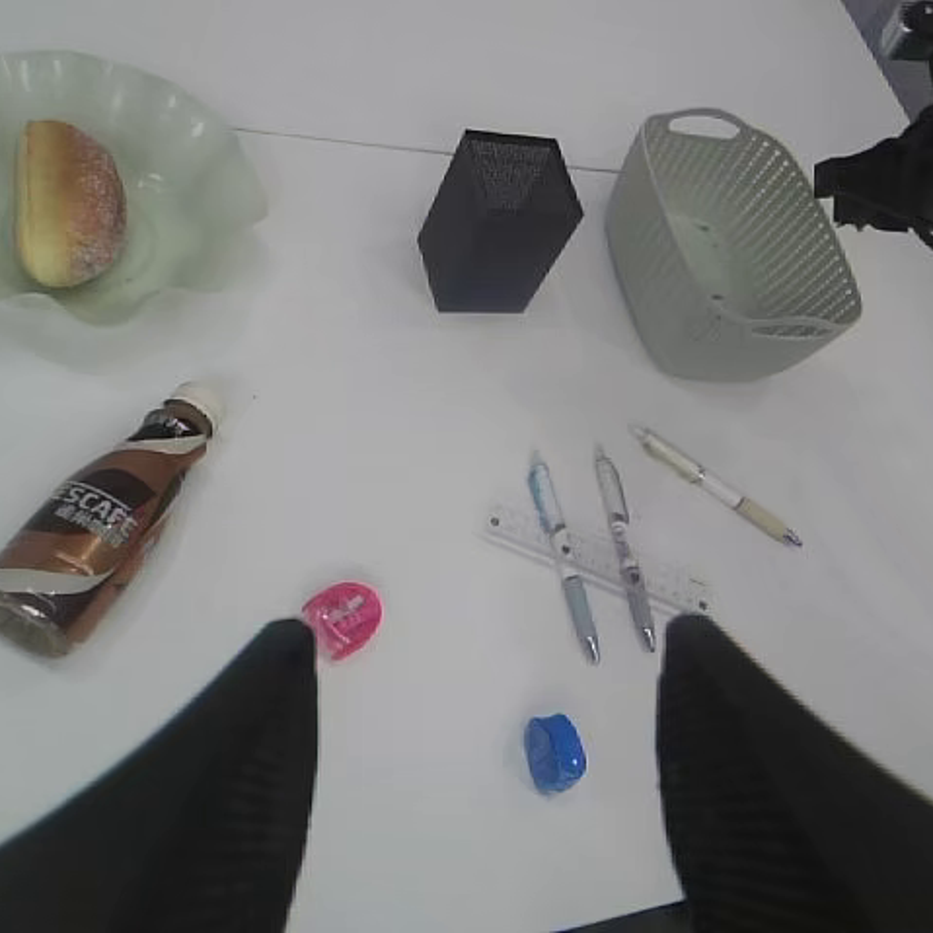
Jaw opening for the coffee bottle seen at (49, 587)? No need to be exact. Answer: 5 cm
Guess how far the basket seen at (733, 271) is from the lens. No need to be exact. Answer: 83 cm
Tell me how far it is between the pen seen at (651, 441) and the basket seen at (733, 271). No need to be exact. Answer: 23 cm
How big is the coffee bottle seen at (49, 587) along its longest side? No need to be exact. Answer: 16 cm
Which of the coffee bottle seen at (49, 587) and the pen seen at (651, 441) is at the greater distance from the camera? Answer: the pen
